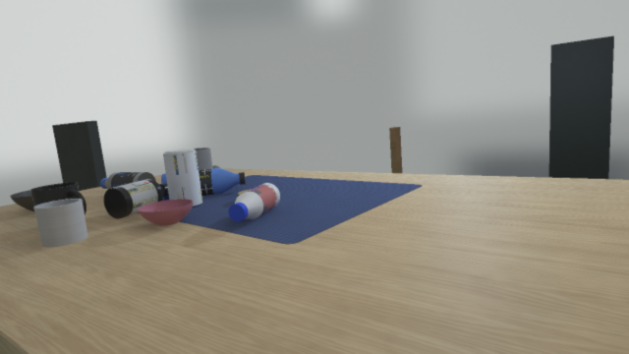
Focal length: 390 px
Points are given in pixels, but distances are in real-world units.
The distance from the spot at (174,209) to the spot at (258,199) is 14.7 centimeters.
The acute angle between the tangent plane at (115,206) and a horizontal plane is 90 deg.
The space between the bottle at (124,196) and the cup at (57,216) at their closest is 9.1 centimeters.
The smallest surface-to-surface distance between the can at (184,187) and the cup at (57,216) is 17.4 centimeters.
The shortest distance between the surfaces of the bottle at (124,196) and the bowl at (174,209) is 6.3 centimeters.
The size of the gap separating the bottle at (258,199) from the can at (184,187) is 14.7 centimeters.
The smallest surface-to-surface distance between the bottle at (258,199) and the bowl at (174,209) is 8.4 centimeters.
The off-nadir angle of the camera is 81 deg.
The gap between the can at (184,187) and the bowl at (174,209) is 5.3 centimeters.
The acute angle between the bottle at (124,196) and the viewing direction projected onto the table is 24 deg.
